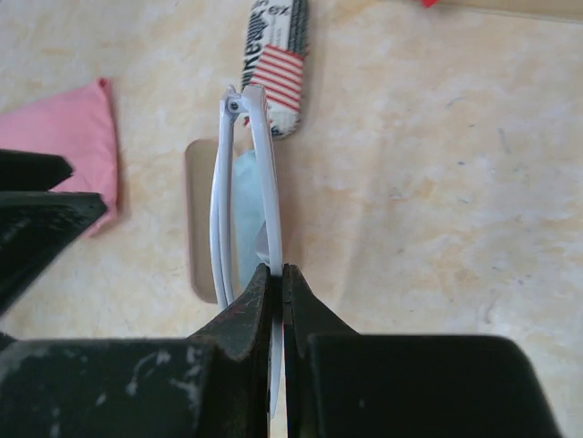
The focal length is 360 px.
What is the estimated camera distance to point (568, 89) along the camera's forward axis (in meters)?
0.29

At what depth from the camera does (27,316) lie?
43.5 centimetres

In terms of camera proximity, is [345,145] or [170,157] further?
[170,157]

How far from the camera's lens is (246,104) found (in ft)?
0.38

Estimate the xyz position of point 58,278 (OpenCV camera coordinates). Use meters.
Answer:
(-0.283, 0.069, 0.429)

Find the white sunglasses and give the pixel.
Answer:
(265, 182)

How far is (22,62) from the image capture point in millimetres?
515

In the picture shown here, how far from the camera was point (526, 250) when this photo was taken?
0.939 ft

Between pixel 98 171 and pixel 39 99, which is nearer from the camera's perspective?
pixel 98 171

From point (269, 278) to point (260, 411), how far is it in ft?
0.21

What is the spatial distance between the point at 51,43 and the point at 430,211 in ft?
1.83

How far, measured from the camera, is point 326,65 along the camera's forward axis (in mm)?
366

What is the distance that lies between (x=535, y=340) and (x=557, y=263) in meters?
0.06

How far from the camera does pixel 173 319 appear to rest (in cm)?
37.3

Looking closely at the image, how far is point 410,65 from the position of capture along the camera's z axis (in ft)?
1.11

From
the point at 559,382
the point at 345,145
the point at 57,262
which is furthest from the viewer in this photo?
the point at 57,262

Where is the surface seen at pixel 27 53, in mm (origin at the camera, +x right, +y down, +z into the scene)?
(-384, -245, 515)

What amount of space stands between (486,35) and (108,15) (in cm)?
46.4
